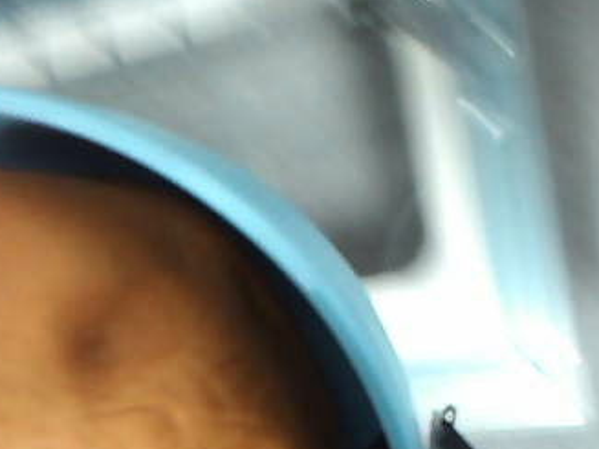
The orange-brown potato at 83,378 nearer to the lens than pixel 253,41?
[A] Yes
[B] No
[A]
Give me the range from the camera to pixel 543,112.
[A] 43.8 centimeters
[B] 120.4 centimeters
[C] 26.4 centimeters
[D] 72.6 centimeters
[C]
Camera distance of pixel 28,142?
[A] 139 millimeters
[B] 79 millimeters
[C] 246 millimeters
[A]
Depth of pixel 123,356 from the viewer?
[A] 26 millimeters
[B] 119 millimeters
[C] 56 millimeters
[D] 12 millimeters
[B]
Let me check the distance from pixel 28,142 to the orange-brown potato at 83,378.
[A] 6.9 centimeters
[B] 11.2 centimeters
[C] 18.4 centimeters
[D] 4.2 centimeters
[D]
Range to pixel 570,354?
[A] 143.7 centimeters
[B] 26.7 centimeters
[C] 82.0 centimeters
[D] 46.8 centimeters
[B]
